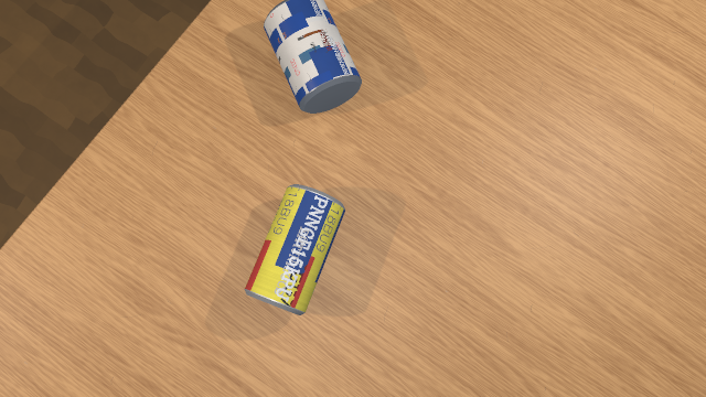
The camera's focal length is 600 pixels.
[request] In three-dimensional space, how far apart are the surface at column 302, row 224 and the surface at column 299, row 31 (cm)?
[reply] 20.4
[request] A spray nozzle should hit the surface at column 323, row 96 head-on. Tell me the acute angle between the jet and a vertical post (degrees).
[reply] 89
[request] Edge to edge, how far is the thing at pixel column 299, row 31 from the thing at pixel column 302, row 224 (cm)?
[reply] 8.5
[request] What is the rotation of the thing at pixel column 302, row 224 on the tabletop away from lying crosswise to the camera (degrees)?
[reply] 69
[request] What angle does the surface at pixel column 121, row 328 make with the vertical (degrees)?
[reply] 90
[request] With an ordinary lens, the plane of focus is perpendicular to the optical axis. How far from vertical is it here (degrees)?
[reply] 78
